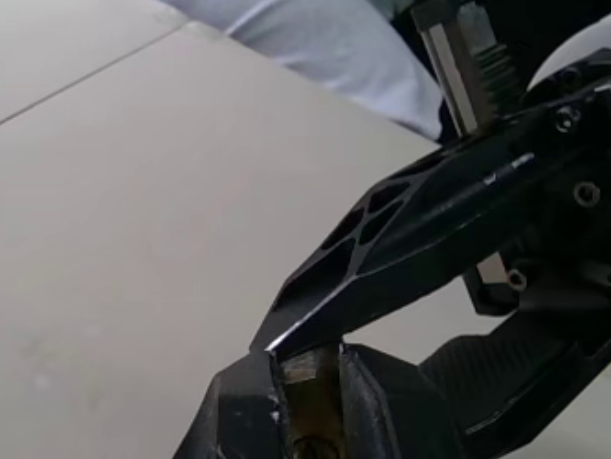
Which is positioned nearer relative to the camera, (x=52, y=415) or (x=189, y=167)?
(x=52, y=415)

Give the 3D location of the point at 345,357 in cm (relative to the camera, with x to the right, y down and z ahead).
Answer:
(0.5, 1.6, 9.2)

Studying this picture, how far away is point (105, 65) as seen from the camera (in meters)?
0.483

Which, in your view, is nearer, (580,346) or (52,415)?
(580,346)

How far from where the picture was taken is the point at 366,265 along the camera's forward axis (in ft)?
0.355

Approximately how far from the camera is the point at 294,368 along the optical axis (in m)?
0.099

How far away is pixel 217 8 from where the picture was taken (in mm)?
758

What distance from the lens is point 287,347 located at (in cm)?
10.4

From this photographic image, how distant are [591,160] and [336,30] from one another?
0.689m

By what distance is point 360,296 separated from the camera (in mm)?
107

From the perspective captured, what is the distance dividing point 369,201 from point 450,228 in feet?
0.054

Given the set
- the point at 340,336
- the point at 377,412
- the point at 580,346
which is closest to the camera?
the point at 377,412

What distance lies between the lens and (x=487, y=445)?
0.118 metres

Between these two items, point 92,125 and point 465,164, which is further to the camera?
point 92,125

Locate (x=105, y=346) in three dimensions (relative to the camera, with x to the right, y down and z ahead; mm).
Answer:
(-72, 42, 256)

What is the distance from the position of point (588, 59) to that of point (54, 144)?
28.3 cm

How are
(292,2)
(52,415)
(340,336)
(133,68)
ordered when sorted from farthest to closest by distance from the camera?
(292,2) > (133,68) > (52,415) > (340,336)

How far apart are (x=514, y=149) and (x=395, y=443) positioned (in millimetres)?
71

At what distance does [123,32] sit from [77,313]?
348 millimetres

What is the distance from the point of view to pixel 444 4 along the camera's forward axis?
6.20 inches

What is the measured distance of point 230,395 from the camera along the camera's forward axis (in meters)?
0.081

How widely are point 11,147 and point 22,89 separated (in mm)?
72

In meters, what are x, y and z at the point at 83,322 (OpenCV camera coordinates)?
(-0.082, 0.034, 0.262)
